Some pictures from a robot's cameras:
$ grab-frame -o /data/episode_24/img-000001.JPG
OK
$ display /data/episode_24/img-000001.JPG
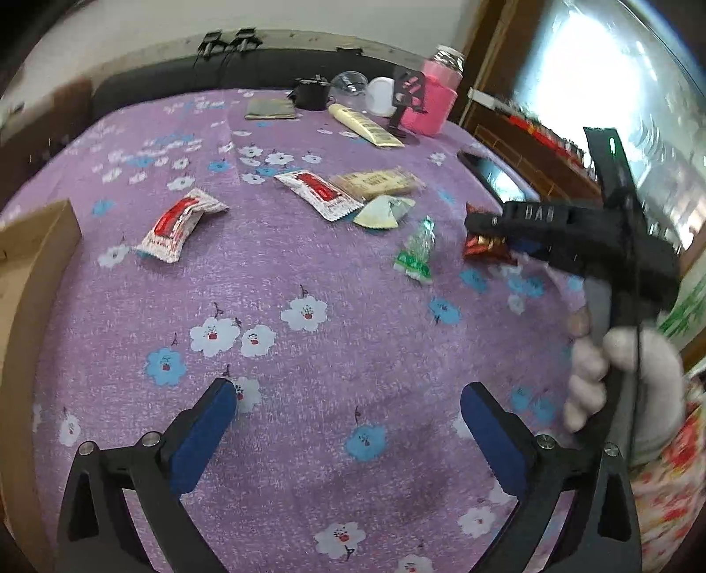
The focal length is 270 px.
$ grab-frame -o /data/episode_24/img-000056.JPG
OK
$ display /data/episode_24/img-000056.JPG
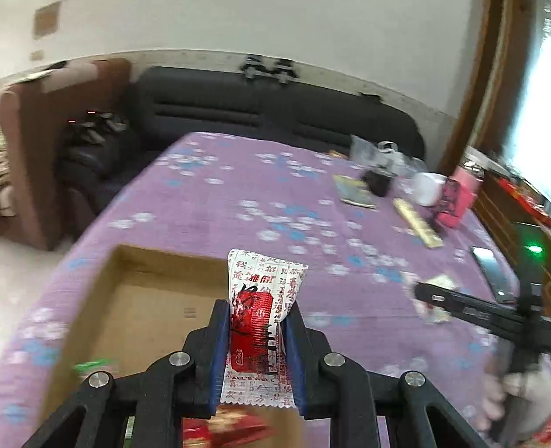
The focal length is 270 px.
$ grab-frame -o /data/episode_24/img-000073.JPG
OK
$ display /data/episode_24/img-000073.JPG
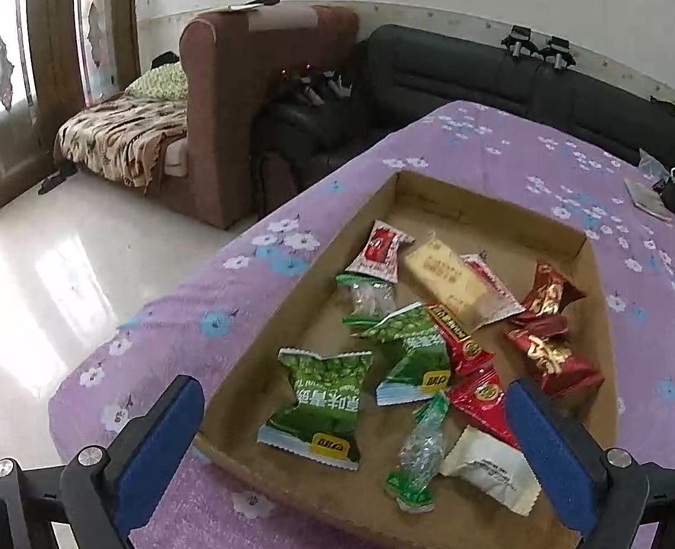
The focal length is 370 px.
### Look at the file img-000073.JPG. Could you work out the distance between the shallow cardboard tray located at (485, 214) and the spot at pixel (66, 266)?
69.6in

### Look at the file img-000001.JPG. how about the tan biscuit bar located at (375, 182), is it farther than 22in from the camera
No

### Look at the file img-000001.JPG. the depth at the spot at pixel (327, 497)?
3.7in

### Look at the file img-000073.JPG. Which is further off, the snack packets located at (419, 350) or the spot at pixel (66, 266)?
The spot at pixel (66, 266)

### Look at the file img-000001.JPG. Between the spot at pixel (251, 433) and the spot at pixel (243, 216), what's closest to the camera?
The spot at pixel (251, 433)

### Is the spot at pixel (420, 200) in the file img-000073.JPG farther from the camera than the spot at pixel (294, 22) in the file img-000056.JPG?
No

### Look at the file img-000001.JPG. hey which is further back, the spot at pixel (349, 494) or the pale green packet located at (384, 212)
The pale green packet located at (384, 212)

